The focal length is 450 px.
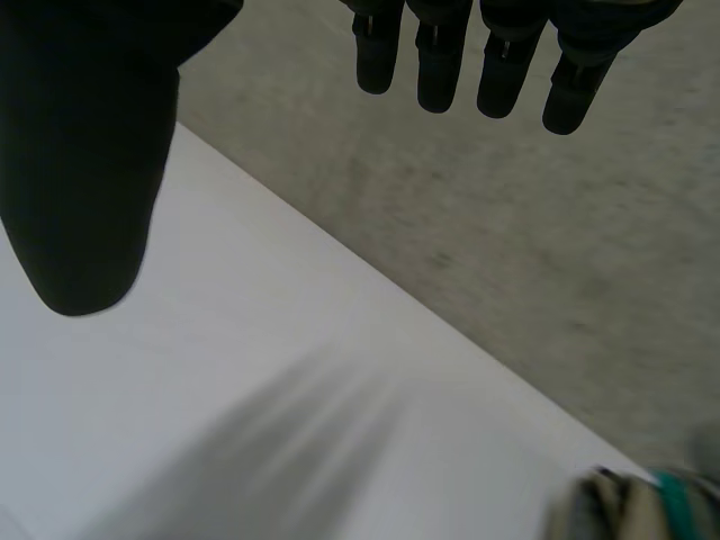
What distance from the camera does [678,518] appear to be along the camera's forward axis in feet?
0.92

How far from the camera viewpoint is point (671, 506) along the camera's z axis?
291mm

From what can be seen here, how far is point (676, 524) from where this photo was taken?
281mm

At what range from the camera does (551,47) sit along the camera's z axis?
555 millimetres
